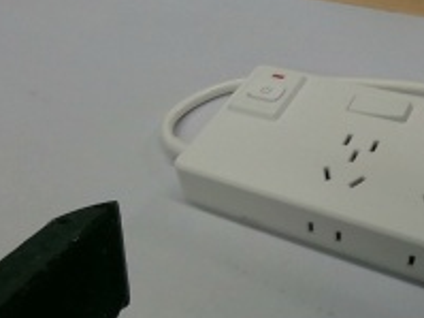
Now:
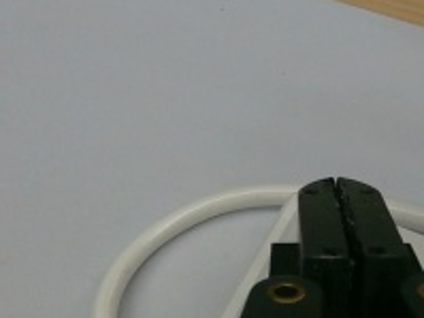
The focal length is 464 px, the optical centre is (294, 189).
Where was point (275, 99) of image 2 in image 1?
[258, 43]
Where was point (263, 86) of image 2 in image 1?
[251, 38]
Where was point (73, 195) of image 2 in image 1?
[149, 90]
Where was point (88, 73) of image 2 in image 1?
[152, 40]
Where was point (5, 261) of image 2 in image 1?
[118, 117]
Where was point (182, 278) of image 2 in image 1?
[207, 116]
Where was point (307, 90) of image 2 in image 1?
[277, 38]
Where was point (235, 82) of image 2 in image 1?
[235, 37]
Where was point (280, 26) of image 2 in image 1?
[262, 9]
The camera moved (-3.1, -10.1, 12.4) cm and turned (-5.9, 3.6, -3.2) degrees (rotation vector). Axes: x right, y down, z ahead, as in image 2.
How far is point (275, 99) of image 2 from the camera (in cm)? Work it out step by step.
Same point in image 1: (258, 43)
Lens distortion: small
Without the rotation = (258, 43) rotated by (5.9, -3.6, 3.2) degrees = (236, -15)
Shift in y = -15 - 99 = -114 px
Pixels from centre = -15 - 189 = -204 px
Depth = (focal length * move down - pixels from centre * move ahead) / shift = (464 * (-10.1) - (-204) * 12.4) / (-114) = (-4686.4 - (-2529.6)) / (-114) = -2156.8 / (-114) = 18.9 cm
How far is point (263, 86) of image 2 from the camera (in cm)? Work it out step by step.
Same point in image 1: (251, 38)
Lens distortion: small
Without the rotation = (251, 38) rotated by (5.9, -3.6, 3.2) degrees = (229, -21)
Shift in y = -21 - 86 = -107 px
Pixels from centre = -21 - 189 = -210 px
Depth = (focal length * move down - pixels from centre * move ahead) / shift = (464 * (-10.1) - (-210) * 12.4) / (-107) = (-4686.4 - (-2604)) / (-107) = -2082.4 / (-107) = 19.5 cm
